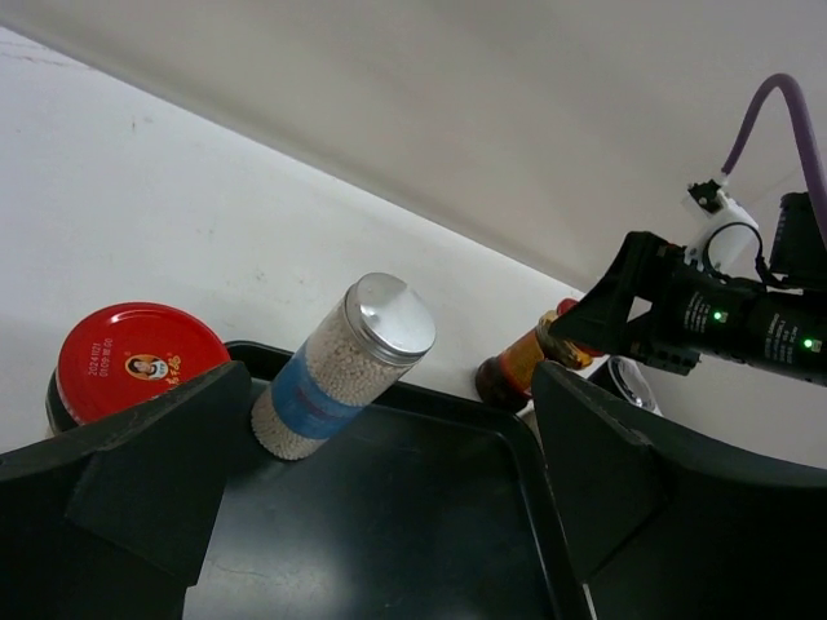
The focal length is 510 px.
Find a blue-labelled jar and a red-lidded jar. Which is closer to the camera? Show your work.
Blue-labelled jar: pixel (377, 332), depth ≈ 27.4 cm
Red-lidded jar: pixel (131, 351), depth ≈ 20.0 cm
Compare the depths: 20.0 < 27.4
Answer: red-lidded jar
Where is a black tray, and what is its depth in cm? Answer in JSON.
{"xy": [420, 516], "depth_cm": 40.5}
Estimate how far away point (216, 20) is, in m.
0.50
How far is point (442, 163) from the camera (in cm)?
68.0
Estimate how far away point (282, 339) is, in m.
0.43
